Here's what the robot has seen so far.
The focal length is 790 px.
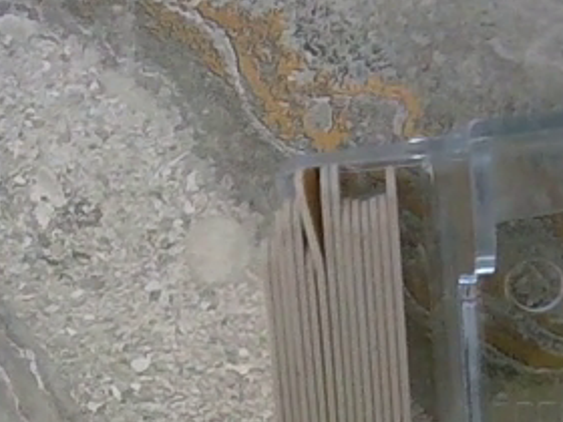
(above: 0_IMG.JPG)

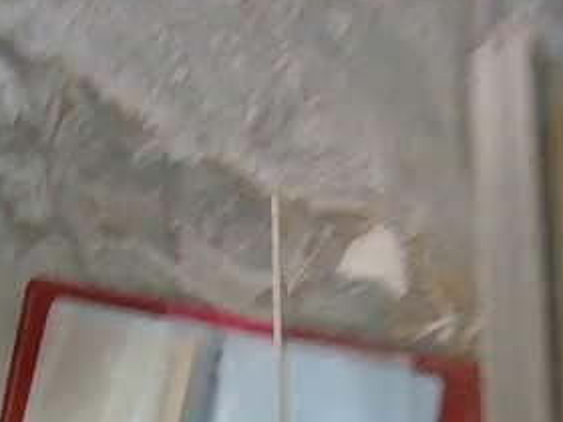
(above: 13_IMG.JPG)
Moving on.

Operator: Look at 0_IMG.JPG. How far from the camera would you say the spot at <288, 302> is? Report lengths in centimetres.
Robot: 8.2 centimetres.
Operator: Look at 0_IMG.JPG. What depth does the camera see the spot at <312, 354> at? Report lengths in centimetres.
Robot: 8.2 centimetres.
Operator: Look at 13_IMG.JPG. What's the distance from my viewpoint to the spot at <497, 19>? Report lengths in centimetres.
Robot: 22.4 centimetres.
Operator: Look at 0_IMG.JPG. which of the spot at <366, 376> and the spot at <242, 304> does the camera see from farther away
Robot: The spot at <242, 304>.
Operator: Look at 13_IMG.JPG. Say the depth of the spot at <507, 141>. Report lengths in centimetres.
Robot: 16.2 centimetres.
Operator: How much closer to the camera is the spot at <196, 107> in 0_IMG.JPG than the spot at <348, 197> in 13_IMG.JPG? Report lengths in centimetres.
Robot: 9.1 centimetres.
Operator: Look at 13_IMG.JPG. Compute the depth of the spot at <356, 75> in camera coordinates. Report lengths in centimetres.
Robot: 23.9 centimetres.
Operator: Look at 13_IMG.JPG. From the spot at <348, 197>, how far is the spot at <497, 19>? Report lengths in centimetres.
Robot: 6.3 centimetres.
